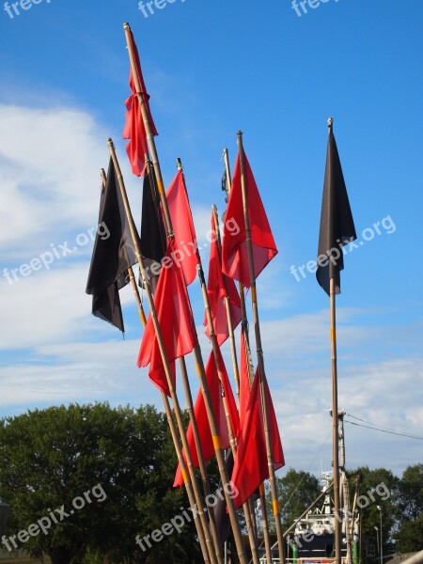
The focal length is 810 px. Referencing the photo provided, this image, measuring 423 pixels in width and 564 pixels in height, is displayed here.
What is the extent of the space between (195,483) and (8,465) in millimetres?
38035

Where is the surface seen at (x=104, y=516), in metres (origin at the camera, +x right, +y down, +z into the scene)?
(-5.79, 12.73, 44.06)

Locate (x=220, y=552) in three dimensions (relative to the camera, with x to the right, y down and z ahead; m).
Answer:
(0.11, 3.27, 9.83)

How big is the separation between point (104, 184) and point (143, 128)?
99 cm

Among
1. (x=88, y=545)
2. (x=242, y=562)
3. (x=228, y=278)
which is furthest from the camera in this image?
(x=88, y=545)

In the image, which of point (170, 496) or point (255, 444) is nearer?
point (255, 444)

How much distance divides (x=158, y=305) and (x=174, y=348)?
60 centimetres

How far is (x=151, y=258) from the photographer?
10.6 metres

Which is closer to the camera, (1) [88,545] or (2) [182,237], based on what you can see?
(2) [182,237]

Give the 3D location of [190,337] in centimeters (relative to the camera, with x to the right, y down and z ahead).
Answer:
(-27, 70, 1022)

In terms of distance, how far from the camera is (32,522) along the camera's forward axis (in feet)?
140

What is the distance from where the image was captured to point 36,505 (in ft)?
140

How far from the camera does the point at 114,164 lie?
10984 millimetres

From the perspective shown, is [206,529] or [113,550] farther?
[113,550]

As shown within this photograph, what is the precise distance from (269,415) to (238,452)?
61 cm

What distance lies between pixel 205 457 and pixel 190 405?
5.25ft

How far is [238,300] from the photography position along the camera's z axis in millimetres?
11938

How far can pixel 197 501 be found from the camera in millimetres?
9805

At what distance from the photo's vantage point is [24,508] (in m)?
42.7

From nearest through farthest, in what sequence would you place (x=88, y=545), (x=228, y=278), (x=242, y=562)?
1. (x=242, y=562)
2. (x=228, y=278)
3. (x=88, y=545)

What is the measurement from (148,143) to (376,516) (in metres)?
69.6

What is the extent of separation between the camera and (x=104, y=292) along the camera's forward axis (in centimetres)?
1132

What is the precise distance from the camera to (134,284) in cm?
1123
